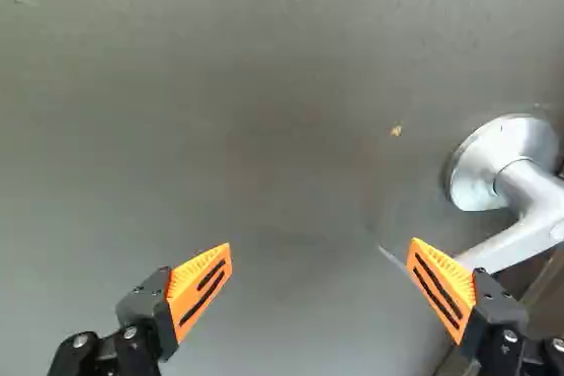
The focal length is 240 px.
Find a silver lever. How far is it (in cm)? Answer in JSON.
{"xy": [502, 166], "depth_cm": 18.1}
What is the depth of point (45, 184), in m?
0.176
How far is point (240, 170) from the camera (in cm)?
18.3
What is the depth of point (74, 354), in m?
0.093
